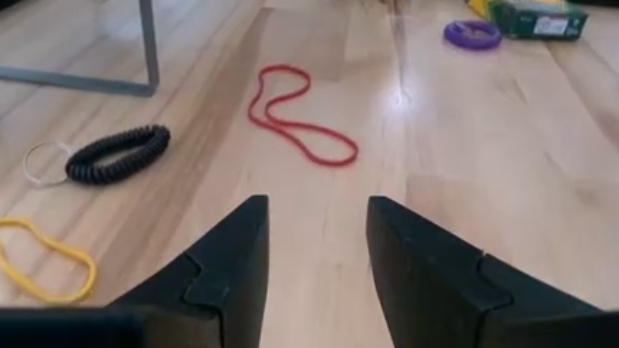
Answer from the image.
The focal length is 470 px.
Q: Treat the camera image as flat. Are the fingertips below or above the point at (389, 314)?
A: The fingertips appear above the point at (389, 314) in the camera image.
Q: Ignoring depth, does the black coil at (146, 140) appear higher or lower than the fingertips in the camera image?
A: The black coil at (146, 140) is higher in the camera image.
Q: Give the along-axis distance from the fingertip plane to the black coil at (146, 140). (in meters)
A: Close to 0.163 meters.
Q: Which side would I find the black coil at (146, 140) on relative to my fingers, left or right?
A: I'd say left.
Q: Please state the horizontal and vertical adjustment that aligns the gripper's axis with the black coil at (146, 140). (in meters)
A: It's 0.089 meters left and 0.039 meters down.
